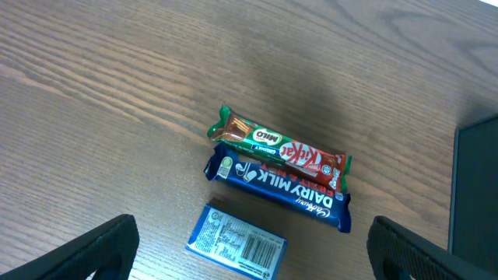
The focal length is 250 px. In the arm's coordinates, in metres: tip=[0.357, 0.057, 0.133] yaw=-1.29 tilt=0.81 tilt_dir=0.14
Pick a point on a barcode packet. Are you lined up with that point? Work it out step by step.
Barcode packet: at (227, 240)
Where the gripper would land if it went straight down: (228, 230)
Gap right in the image: about 0.000 m
Gap up in the image: about -0.008 m
Image right, in the arm's axes = (cos(yaw), sin(yaw)) = (cos(-1.29), sin(-1.29)) = (0.277, -0.961)
Image up, in the arm's axes = (-sin(yaw), cos(yaw)) = (0.961, 0.277)
Move = gap right * image right + gap up * image up = 0.000 * (0.277, -0.961) + (-0.008) * (0.961, 0.277) = (-0.008, -0.002) m
New position = tip + move = (0.357, 0.057) + (-0.008, -0.002) = (0.349, 0.055) m
Distance to move = sqrt((-0.008)^2 + (-0.002)^2) = 0.008 m
Lined up (within 0.02 m)? 0.008 < 0.02, so yes
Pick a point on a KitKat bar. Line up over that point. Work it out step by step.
KitKat bar: at (306, 162)
Where the gripper would land if it went straight down: (228, 230)
Gap right in the image: about 0.071 m
Gap up in the image: about 0.060 m
Image right, in the arm's axes = (cos(yaw), sin(yaw)) = (cos(-1.29), sin(-1.29)) = (0.277, -0.961)
Image up, in the arm's axes = (-sin(yaw), cos(yaw)) = (0.961, 0.277)
Move = gap right * image right + gap up * image up = 0.071 * (0.277, -0.961) + 0.060 * (0.961, 0.277) = (0.077, -0.052) m
New position = tip + move = (0.357, 0.057) + (0.077, -0.052) = (0.434, 0.005) m
Distance to move = sqrt(0.077^2 + (-0.052)^2) = 0.093 m
Lined up before the move (within 0.02 m)? 0.093 >= 0.02, so no
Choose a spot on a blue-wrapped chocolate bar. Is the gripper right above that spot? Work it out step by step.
Blue-wrapped chocolate bar: at (320, 202)
Where the gripper would land if it went straight down: (228, 230)
Gap right in the image: about 0.084 m
Gap up in the image: about 0.024 m
Image right, in the arm's axes = (cos(yaw), sin(yaw)) = (cos(-1.29), sin(-1.29)) = (0.277, -0.961)
Image up, in the arm's axes = (-sin(yaw), cos(yaw)) = (0.961, 0.277)
Move = gap right * image right + gap up * image up = 0.084 * (0.277, -0.961) + 0.024 * (0.961, 0.277) = (0.046, -0.074) m
New position = tip + move = (0.357, 0.057) + (0.046, -0.074) = (0.403, -0.017) m
Distance to move = sqrt(0.046^2 + (-0.074)^2) = 0.087 m
Lined up (within 0.02 m)? 0.087 >= 0.02, so no
